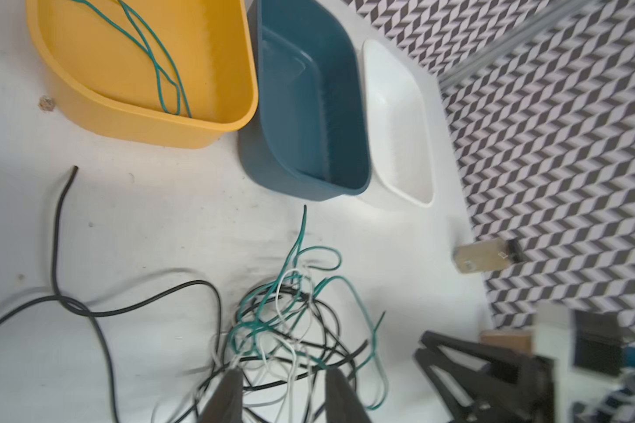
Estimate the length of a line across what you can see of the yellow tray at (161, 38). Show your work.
Physical span ≈ 17.4 cm
Endpoints: (32, 38), (249, 38)
Apparent span = 249 - 32 = 217 px
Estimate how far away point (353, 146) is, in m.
0.39
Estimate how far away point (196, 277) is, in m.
0.27
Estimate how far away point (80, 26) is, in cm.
26.6
